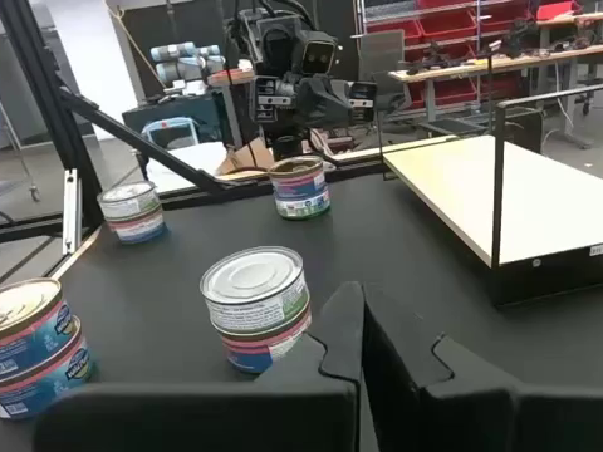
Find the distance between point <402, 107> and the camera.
3391 mm
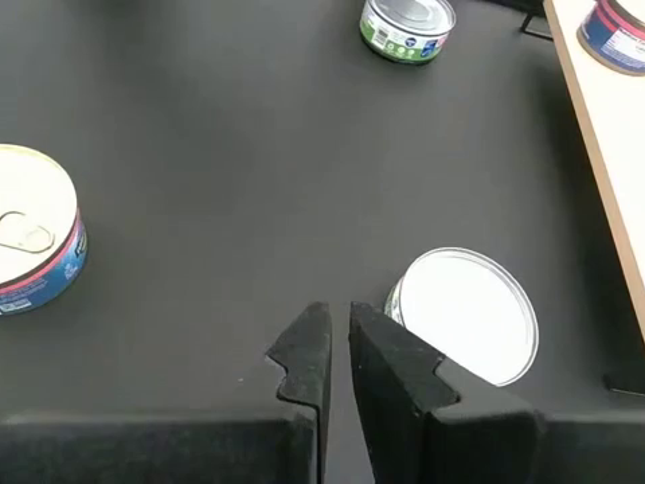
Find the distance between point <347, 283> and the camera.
284 mm
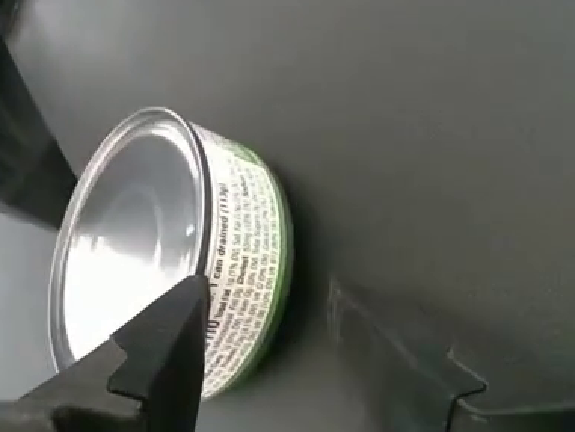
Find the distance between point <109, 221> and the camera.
144 mm
